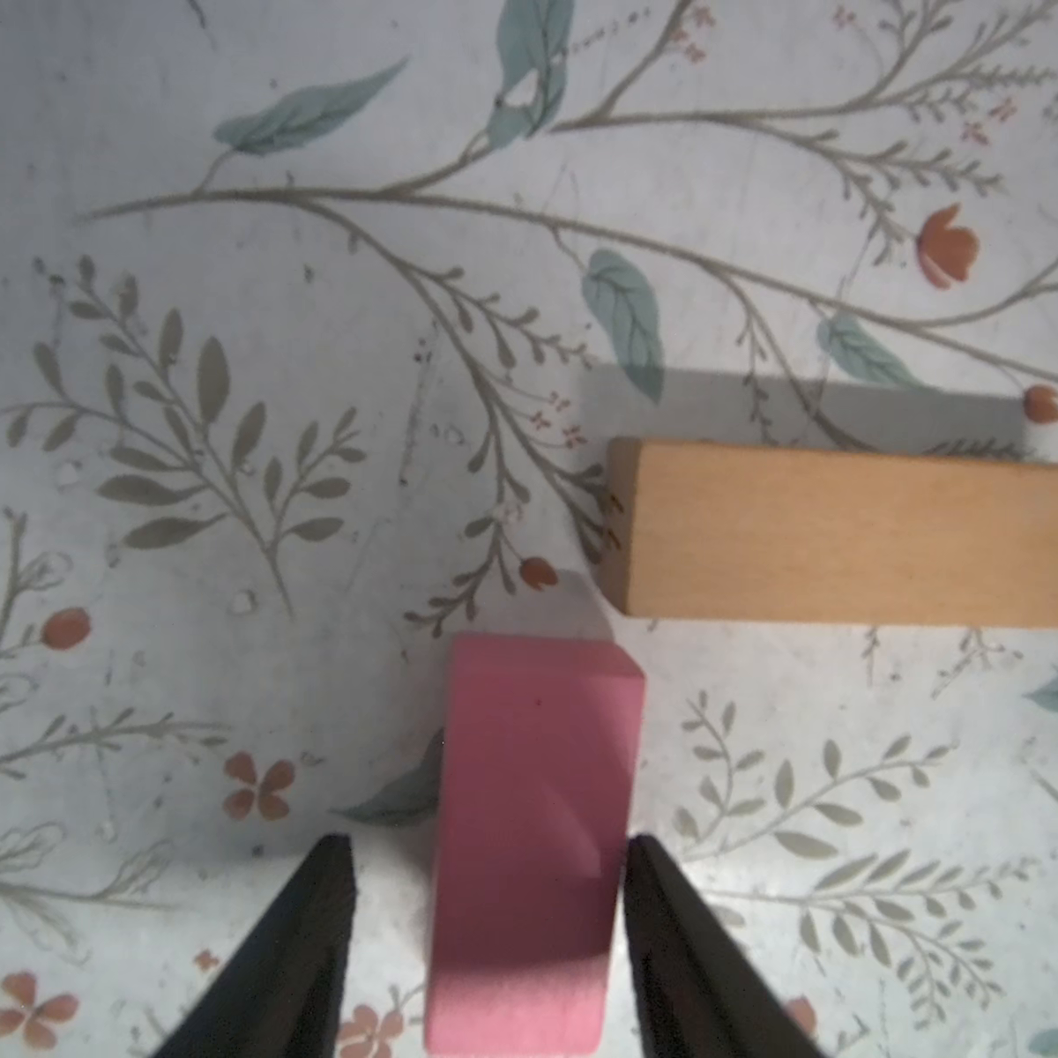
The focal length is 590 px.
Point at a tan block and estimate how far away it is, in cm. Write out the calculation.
Position in the image: (858, 535)
Endpoints: (857, 624), (867, 453)
Apparent span = sqrt((867 - 857)^2 + (624 - 453)^2) = 171 px
True span ≈ 2.4 cm
Distance = focal length * true span / apparent span = 590 * 2.4 / 171 = 8.3 cm
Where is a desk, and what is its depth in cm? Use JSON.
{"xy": [5, 549], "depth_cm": 9.0}
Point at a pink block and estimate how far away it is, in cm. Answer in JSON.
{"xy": [532, 779], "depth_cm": 8.5}
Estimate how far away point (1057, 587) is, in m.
0.092
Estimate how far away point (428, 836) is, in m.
0.102
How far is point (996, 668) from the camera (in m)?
0.108
